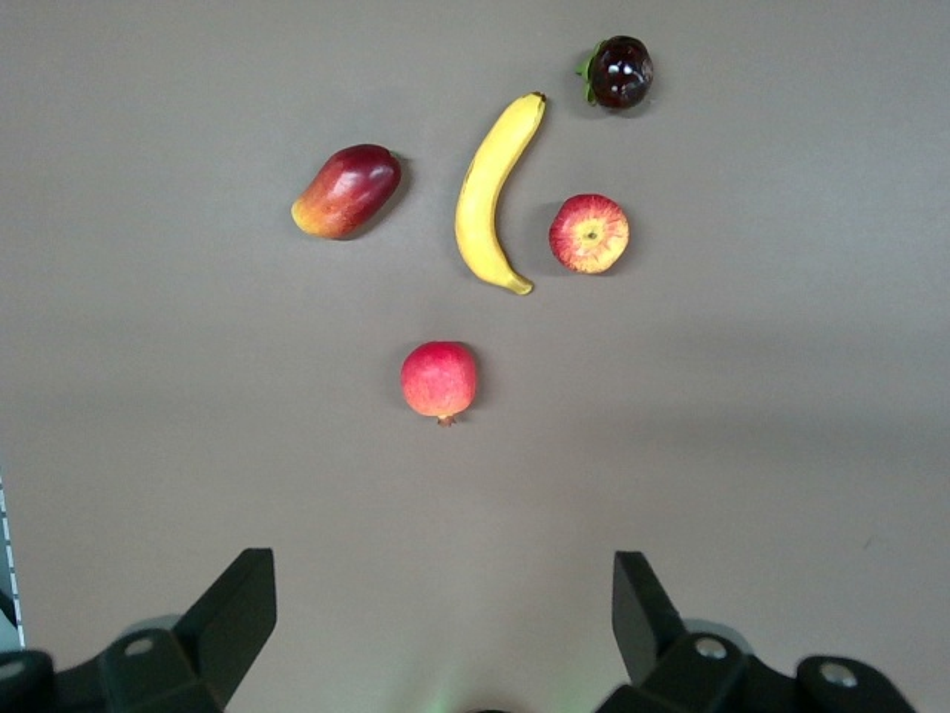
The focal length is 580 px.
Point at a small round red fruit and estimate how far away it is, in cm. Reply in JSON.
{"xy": [440, 375], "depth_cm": 56.6}
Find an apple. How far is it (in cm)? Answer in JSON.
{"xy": [588, 233], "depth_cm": 52.3}
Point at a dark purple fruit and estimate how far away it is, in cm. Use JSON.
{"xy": [618, 70], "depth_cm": 50.6}
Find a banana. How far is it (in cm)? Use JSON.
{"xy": [499, 152], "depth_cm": 54.5}
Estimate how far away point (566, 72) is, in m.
0.56
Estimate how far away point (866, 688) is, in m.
0.09
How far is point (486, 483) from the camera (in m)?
0.65
